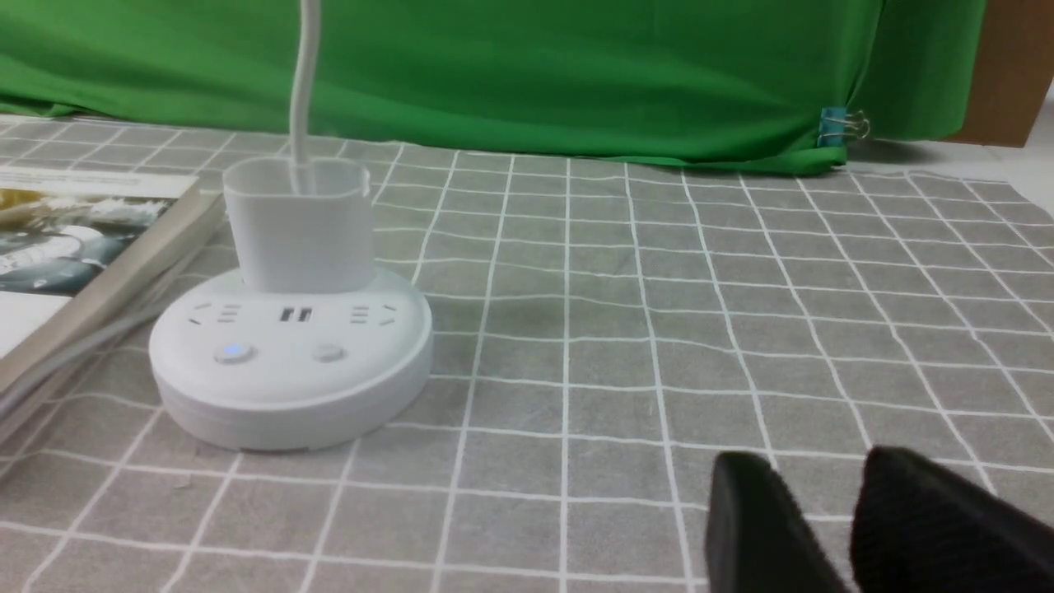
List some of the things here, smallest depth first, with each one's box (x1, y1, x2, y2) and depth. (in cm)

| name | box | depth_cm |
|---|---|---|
| white round lamp base | [149, 268, 433, 451] | 34.2 |
| green cloth | [0, 0, 984, 174] | 61.8 |
| blue binder clip | [817, 107, 870, 147] | 62.8 |
| brown cardboard box | [949, 0, 1054, 147] | 69.0 |

